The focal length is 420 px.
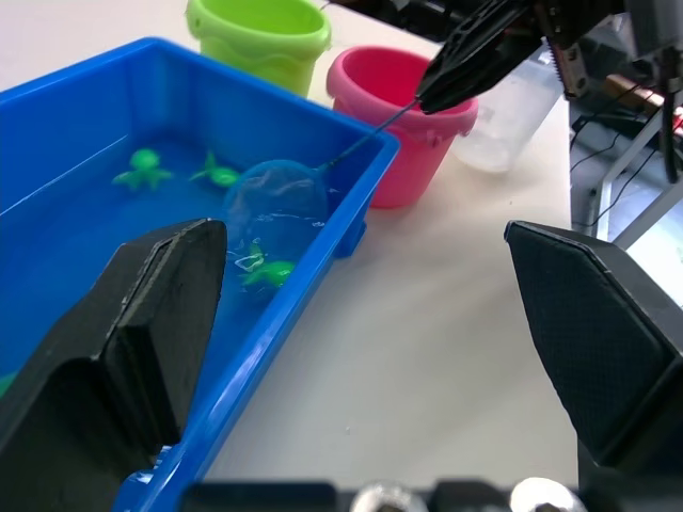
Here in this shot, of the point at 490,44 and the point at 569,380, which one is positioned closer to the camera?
the point at 569,380

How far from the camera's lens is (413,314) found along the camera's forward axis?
0.876 ft

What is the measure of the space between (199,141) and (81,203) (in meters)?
0.093

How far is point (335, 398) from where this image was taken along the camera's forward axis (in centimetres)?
21.5

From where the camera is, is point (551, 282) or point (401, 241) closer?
point (551, 282)

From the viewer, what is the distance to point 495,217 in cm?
37.5

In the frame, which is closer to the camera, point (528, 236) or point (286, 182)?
point (528, 236)

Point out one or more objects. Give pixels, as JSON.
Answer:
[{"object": "clear cup", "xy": [503, 113]}, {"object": "net", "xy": [275, 197]}]

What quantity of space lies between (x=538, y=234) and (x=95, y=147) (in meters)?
0.275

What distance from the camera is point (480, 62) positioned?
0.669 feet

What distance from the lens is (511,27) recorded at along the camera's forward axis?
0.196m

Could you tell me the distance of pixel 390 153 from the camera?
24.8 centimetres

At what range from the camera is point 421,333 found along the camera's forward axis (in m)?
0.258

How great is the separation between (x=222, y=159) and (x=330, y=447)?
214 mm

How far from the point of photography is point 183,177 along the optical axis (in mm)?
291

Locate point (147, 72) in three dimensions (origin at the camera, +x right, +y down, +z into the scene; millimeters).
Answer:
(-129, -126, 283)

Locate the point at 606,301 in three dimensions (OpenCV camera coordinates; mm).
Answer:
(42, 7, 65)
